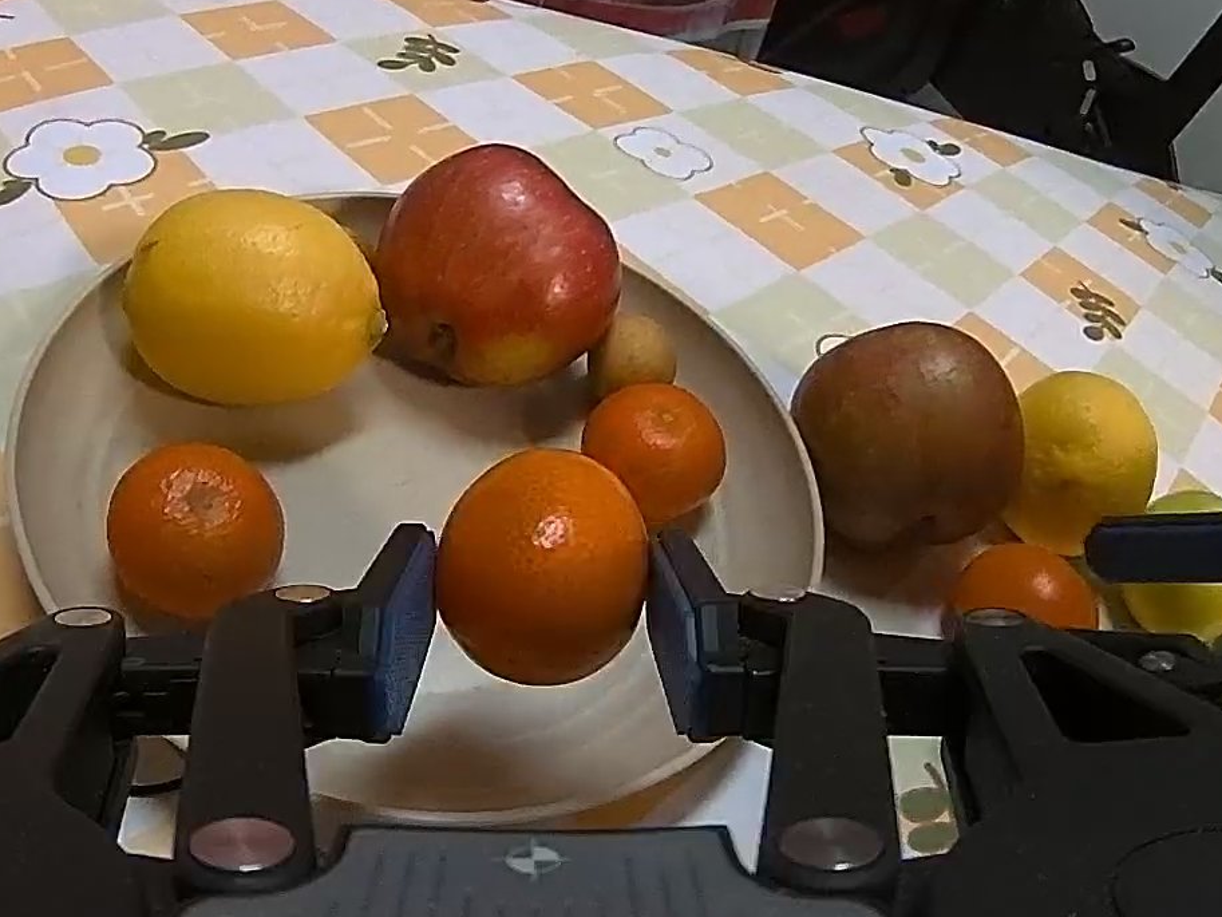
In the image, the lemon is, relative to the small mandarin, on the left.
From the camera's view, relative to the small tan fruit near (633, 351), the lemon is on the left.
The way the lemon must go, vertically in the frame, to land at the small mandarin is down.
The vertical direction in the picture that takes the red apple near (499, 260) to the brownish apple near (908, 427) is down.
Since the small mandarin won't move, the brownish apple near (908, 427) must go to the left in the image to meet it.
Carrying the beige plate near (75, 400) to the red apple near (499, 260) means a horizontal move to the right in the frame.
